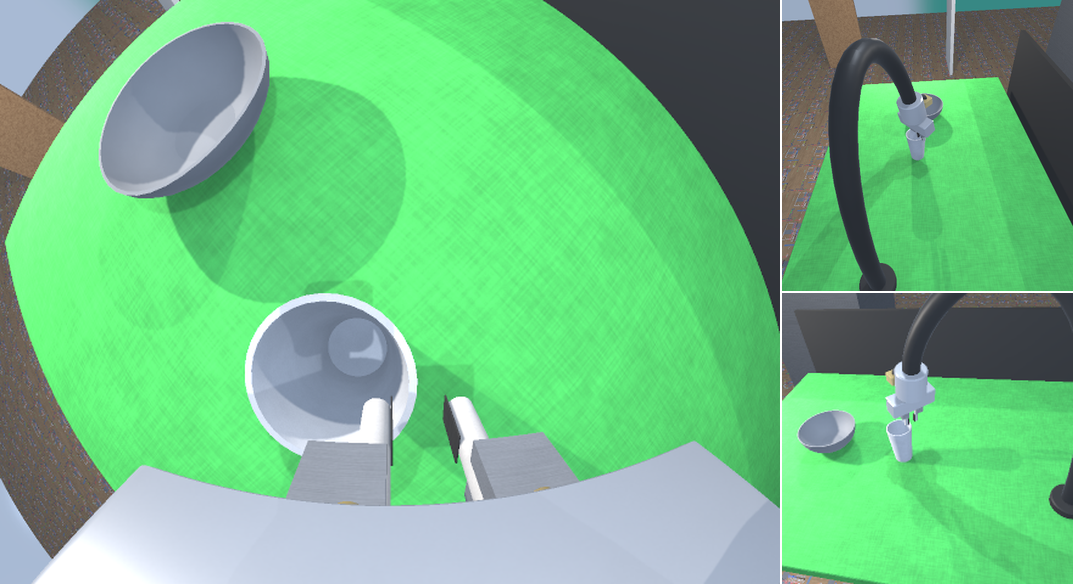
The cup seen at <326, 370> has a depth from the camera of 0.20 metres.
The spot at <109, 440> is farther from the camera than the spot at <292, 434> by 0.10 metres.
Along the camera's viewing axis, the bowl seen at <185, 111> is 0.23 metres out.
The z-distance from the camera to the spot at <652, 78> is 0.25 metres.
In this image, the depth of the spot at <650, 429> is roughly 0.22 metres.
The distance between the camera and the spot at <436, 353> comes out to 0.22 metres.
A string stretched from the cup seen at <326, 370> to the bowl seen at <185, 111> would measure 0.28 metres.
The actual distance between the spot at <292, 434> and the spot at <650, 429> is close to 0.33 metres.
